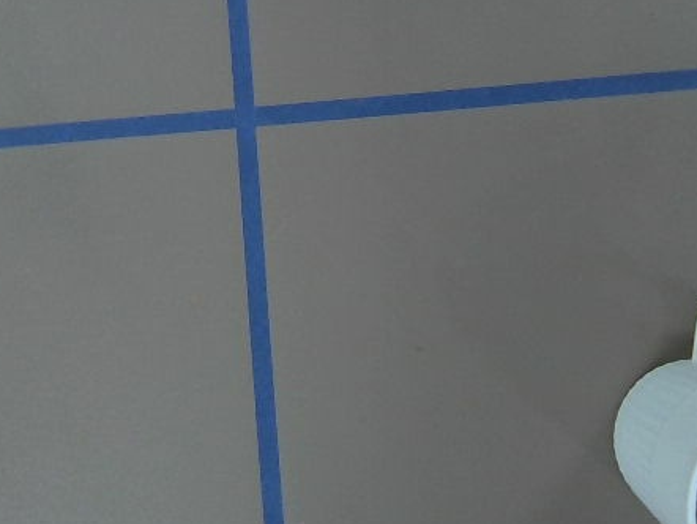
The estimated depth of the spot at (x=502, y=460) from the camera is 36.3 cm.
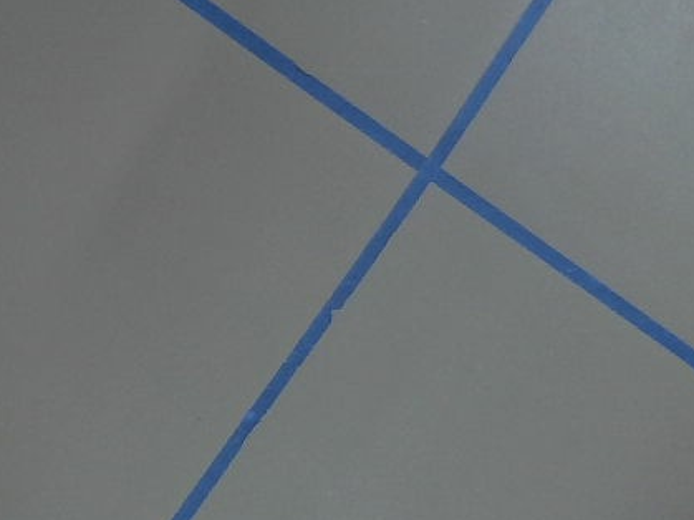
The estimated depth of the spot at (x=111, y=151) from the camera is 43.9 cm.
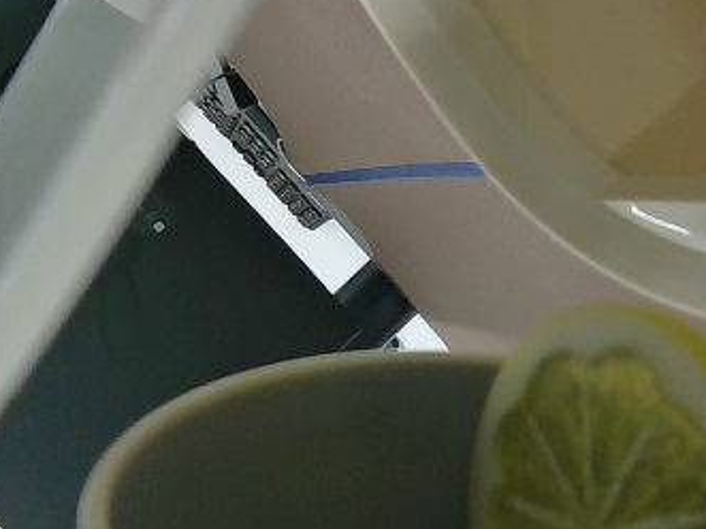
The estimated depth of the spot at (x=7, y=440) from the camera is 75.9 cm.
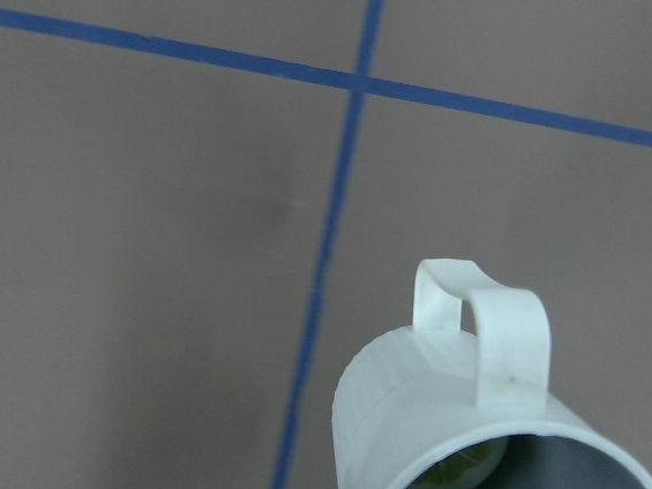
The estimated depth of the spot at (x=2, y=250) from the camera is 32.3 cm.
